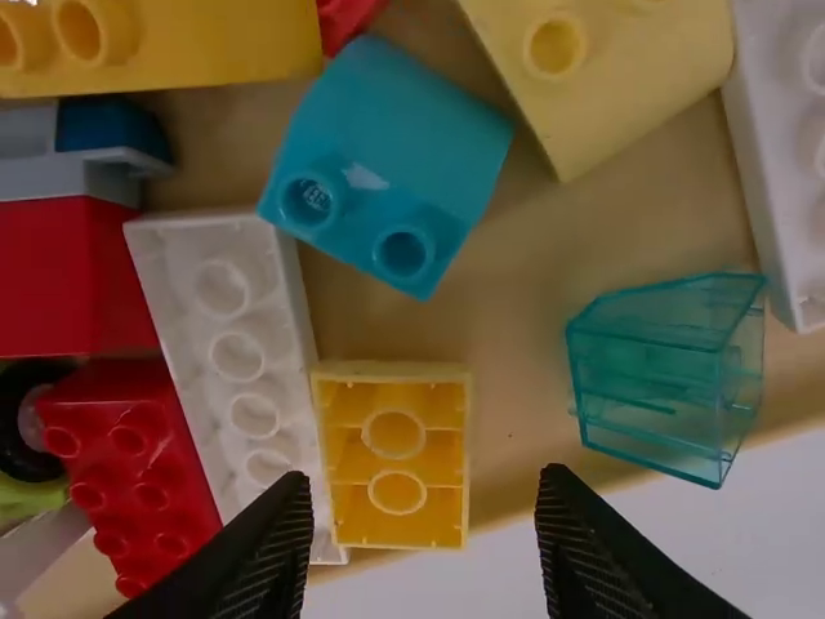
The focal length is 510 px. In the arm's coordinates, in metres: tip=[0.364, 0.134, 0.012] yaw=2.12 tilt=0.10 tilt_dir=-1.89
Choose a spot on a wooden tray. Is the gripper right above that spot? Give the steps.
Wooden tray: at (514, 374)
Going straight down, the gripper lands at: (430, 440)
Error right in the image: about 0.020 m
Error up in the image: about 0.009 m
Image right, in the arm's axes = (cos(yaw), sin(yaw)) = (cos(2.12), sin(2.12)) = (-0.522, 0.853)
Image up, in the arm's axes = (-sin(yaw), cos(yaw)) = (-0.853, -0.522)
Move = error right * image right + error up * image up = 0.020 * (-0.522, 0.853) + 0.009 * (-0.853, -0.522) = (-0.018, 0.012) m
New position = tip + move = (0.364, 0.134) + (-0.018, 0.012) = (0.346, 0.146) m
Length of the move = sqrt((-0.018)^2 + 0.012^2) = 0.022 m
Lined up (within 0.02 m)? 0.022 >= 0.02, so no
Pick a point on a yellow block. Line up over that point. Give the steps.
Yellow block: at (393, 457)
Going straight down, the gripper lands at: (430, 440)
Error right in the image: about -0.008 m
Error up in the image: about -0.003 m
Image right, in the arm's axes = (cos(yaw), sin(yaw)) = (cos(2.12), sin(2.12)) = (-0.522, 0.853)
Image up, in the arm's axes = (-sin(yaw), cos(yaw)) = (-0.853, -0.522)
Move = error right * image right + error up * image up = -0.008 * (-0.522, 0.853) + (-0.003) * (-0.853, -0.522) = (0.007, -0.005) m
New position = tip + move = (0.364, 0.134) + (0.007, -0.005) = (0.371, 0.129) m
Length of the move = sqrt(0.007^2 + (-0.005)^2) = 0.009 m
Lined up already (within 0.02 m)? 0.009 < 0.02, so yes
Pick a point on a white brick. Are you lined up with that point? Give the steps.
White brick: at (239, 350)
Going straight down, the gripper lands at: (430, 440)
Error right in the image: about -0.042 m
Error up in the image: about 0.019 m
Image right, in the arm's axes = (cos(yaw), sin(yaw)) = (cos(2.12), sin(2.12)) = (-0.522, 0.853)
Image up, in the arm's axes = (-sin(yaw), cos(yaw)) = (-0.853, -0.522)
Move = error right * image right + error up * image up = -0.042 * (-0.522, 0.853) + 0.019 * (-0.853, -0.522) = (0.006, -0.046) m
New position = tip + move = (0.364, 0.134) + (0.006, -0.046) = (0.370, 0.088) m
Length of the move = sqrt(0.006^2 + (-0.046)^2) = 0.046 m
Lined up (within 0.02 m)? 0.046 >= 0.02, so no
